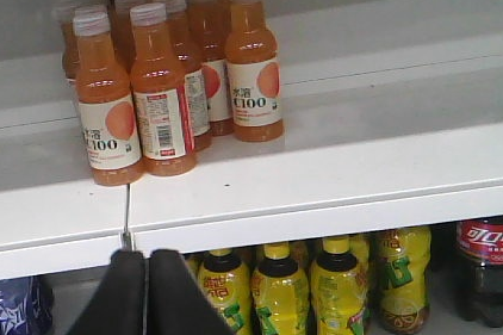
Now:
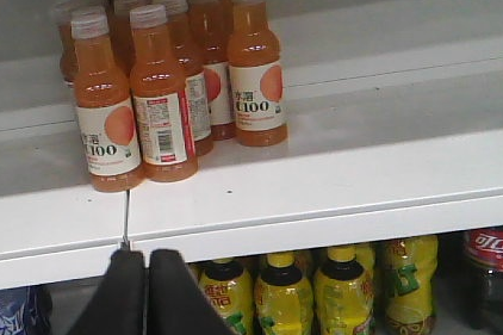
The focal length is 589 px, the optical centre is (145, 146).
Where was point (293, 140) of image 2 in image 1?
[290, 135]
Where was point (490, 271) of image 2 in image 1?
[482, 263]
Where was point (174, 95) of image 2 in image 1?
[173, 92]
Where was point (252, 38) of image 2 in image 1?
[249, 36]
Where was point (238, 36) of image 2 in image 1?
[236, 34]
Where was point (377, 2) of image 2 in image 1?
[372, 1]
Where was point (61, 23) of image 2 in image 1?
[63, 21]
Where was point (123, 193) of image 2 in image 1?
[123, 187]
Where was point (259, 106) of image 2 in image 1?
[256, 102]
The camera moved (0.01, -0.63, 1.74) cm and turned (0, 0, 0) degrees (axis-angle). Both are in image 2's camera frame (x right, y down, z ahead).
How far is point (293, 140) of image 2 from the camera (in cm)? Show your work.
In image 1: (290, 135)
Lens distortion: small
With the camera's turn undone = (290, 135) rotated by (0, 0, 0) degrees = (290, 135)
Shift in y = 135 - 140 = -5 px, too small to triangulate
Depth by eye ≈ 73.7 cm
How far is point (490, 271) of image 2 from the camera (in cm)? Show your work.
In image 1: (482, 263)
Lens distortion: small
With the camera's turn undone = (482, 263) rotated by (0, 0, 0) degrees = (482, 263)
Shift in x = 482 - 490 = -8 px, too small to triangulate
Depth by eye ≈ 74.6 cm
